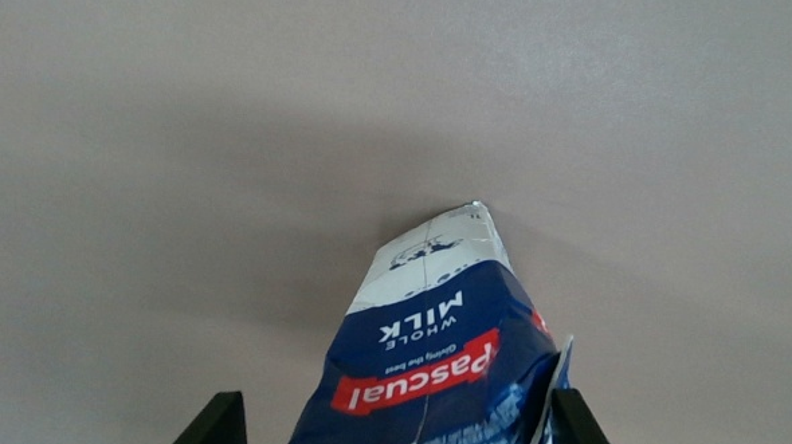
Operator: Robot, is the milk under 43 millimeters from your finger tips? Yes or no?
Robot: Yes
